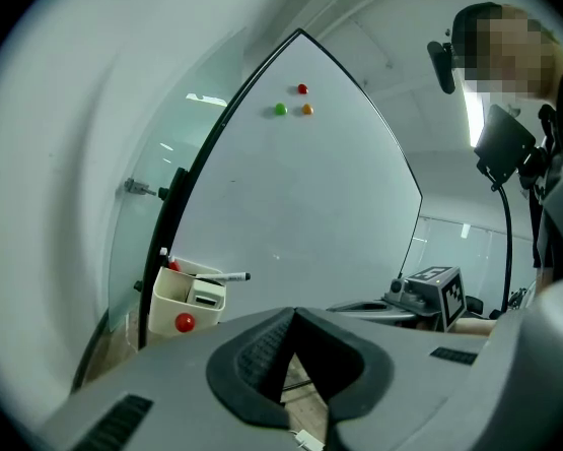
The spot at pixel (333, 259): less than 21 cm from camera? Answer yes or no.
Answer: no
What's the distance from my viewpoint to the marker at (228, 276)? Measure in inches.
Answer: I'd estimate 10.9 in.
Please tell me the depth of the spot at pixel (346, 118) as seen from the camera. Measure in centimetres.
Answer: Looks like 41.2 cm.
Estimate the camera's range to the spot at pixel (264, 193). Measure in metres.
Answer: Depth: 0.339 m.
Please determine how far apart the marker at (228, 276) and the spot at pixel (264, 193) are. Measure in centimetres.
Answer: I'd say 19.0 cm.
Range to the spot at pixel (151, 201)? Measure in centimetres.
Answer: Around 93.8 cm.
